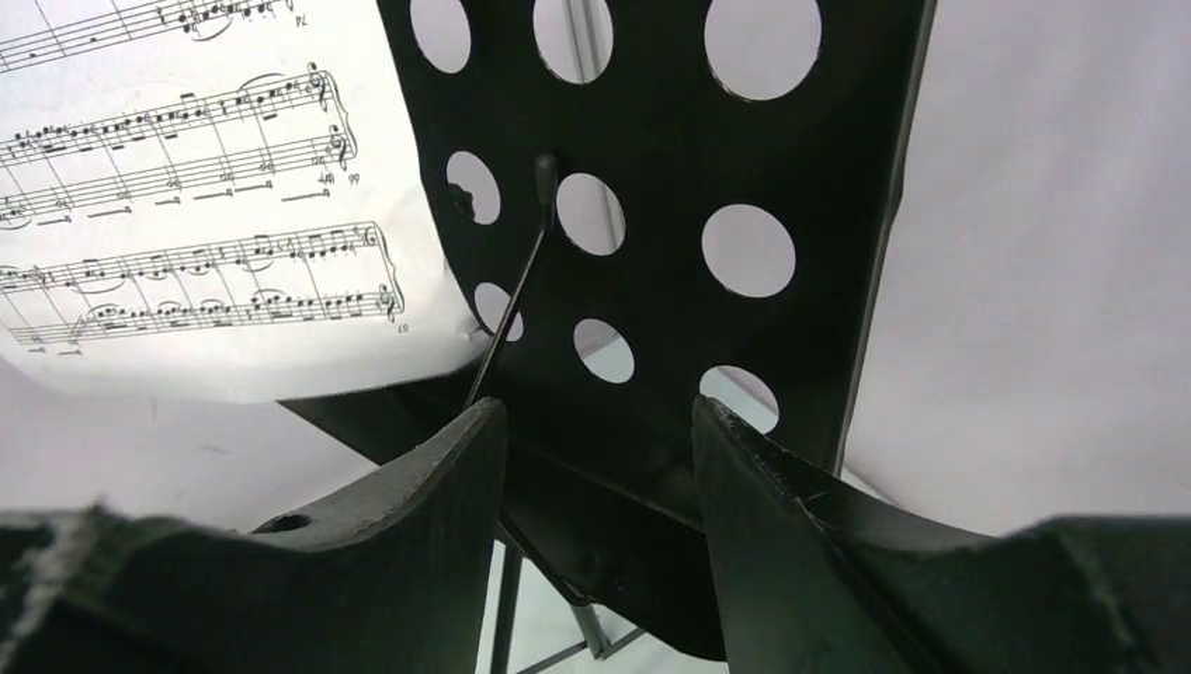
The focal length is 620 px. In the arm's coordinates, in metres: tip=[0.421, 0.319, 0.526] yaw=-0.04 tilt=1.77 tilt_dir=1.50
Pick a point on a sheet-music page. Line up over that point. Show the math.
Sheet-music page: at (225, 273)
Going straight down, the gripper lands at: (636, 563)
Offset right in the picture ~ -0.135 m
Offset up in the picture ~ 0.080 m
Picture right, in the arm's axes = (cos(yaw), sin(yaw)) = (cos(-0.04), sin(-0.04)) = (0.999, -0.040)
Picture up, in the arm's axes = (-sin(yaw), cos(yaw)) = (0.040, 0.999)
Move = offset right * picture right + offset up * picture up = -0.135 * (0.999, -0.040) + 0.080 * (0.040, 0.999) = (-0.132, 0.085) m
Target = tip + move = (0.421, 0.319) + (-0.132, 0.085) = (0.289, 0.404) m
Length of the move = sqrt((-0.132)**2 + 0.085**2) = 0.157 m
Already lined up (within 0.02 m)? 0.157 >= 0.02, so no
